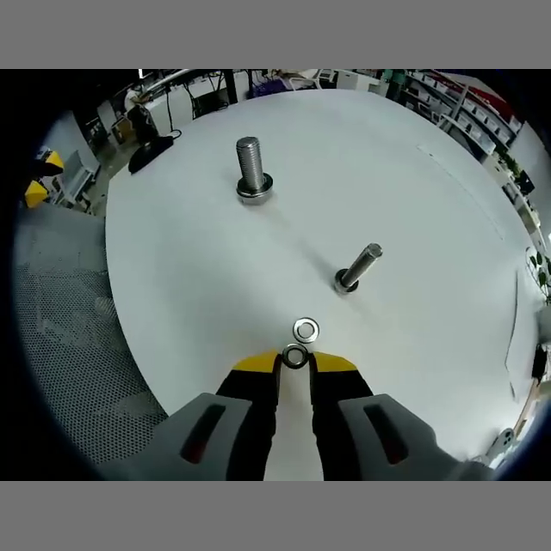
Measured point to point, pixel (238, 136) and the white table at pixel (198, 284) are 254 mm apart.
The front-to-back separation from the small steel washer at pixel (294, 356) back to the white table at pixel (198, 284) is 21 mm.
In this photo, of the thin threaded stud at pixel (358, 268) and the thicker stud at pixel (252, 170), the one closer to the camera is the thin threaded stud.
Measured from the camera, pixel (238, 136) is 231 mm away.
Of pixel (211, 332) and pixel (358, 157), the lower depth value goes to pixel (211, 332).
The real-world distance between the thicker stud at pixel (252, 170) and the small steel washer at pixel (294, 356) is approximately 153 mm.
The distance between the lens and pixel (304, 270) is 145 mm.
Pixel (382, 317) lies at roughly 130 mm from the camera.
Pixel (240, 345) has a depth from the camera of 125 mm.
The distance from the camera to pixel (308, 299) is 137 mm.
